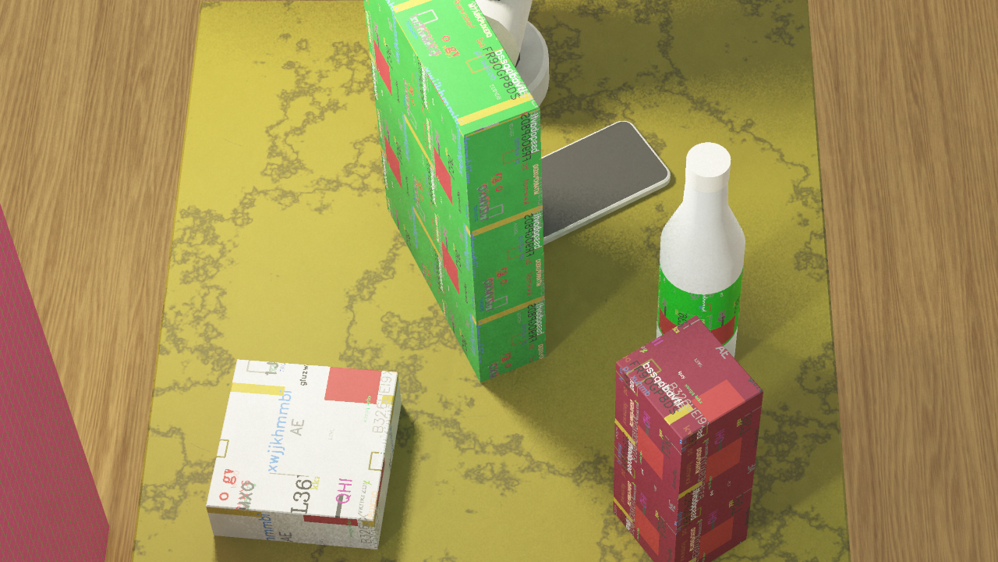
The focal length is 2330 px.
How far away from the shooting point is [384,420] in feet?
5.54

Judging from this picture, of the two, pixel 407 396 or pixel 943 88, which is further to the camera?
pixel 943 88

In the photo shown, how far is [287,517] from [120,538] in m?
1.15

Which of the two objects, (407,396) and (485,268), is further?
(407,396)

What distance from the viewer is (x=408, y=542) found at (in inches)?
66.09

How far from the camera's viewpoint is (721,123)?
1.89m

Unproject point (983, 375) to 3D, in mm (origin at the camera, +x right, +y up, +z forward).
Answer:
(592, -116, 2847)

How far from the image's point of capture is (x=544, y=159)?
186.7cm

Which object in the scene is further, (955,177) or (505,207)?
(955,177)

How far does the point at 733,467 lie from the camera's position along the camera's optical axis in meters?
1.57

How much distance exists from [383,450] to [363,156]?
308 millimetres

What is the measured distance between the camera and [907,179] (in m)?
3.02

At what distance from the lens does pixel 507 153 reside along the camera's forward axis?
1549 mm

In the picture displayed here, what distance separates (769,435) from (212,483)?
1.342 feet

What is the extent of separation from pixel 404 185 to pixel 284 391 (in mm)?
182

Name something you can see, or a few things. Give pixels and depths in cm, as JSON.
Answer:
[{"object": "box", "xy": [684, 445], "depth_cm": 149.8}]

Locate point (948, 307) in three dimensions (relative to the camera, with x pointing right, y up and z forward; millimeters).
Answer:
(560, -34, 2906)

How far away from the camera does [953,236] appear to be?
2.97m
